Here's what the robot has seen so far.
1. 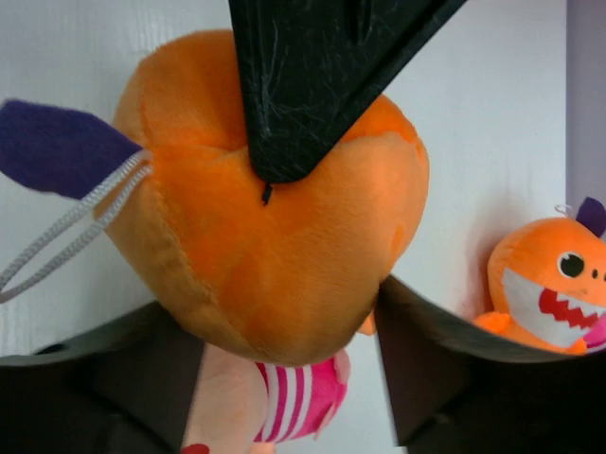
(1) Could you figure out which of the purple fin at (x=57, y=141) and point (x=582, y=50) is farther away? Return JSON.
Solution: {"answer": "point (x=582, y=50)"}
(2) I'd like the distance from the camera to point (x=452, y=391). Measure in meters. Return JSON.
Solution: {"answer_m": 0.069}
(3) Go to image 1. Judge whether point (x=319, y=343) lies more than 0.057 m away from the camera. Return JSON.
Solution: {"answer": true}
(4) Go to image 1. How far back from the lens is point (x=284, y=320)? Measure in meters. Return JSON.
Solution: {"answer_m": 0.095}
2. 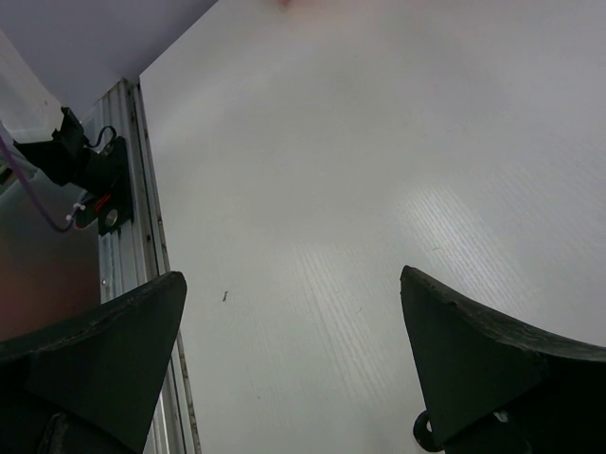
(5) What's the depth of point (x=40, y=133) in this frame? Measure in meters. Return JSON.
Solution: {"answer_m": 0.492}
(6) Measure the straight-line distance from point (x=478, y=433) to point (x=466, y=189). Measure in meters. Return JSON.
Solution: {"answer_m": 0.270}
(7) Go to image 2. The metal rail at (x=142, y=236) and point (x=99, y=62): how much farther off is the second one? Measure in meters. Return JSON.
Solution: {"answer_m": 0.208}
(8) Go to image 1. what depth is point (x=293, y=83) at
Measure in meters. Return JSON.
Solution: {"answer_m": 0.078}
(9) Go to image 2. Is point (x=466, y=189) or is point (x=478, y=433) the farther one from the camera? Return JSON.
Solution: {"answer": "point (x=466, y=189)"}
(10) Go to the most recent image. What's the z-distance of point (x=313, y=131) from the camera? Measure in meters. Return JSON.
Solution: {"answer_m": 0.441}
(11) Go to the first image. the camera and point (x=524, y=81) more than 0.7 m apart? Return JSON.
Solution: {"answer": false}
